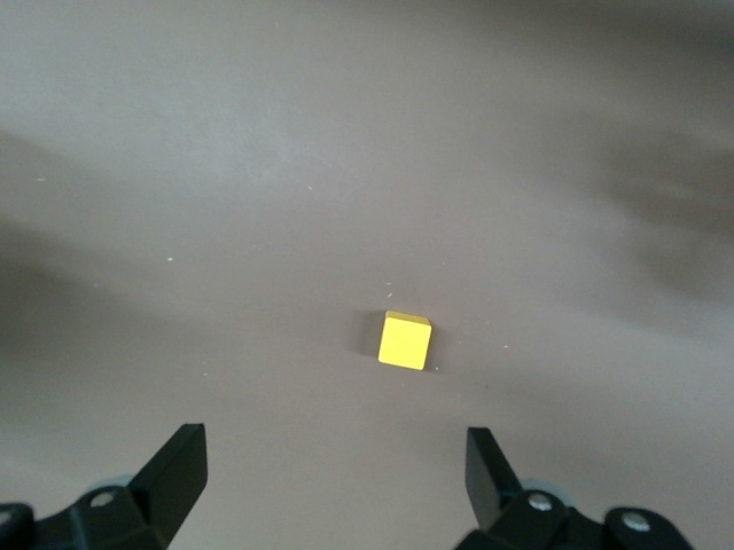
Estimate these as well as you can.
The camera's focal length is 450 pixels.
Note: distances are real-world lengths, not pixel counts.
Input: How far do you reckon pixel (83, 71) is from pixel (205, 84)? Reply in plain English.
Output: That's roughly 15.2cm.
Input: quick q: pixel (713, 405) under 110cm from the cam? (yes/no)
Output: Yes
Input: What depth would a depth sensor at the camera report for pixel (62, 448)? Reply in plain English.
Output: 56.7cm from the camera.
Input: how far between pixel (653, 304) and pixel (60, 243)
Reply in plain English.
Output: Roughly 71.0cm.
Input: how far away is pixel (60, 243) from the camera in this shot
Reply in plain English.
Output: Around 54.4cm.
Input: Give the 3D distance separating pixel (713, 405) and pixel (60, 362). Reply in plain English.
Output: Straight line: 78.9cm.
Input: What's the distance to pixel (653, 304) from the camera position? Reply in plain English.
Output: The depth is 50.0cm.
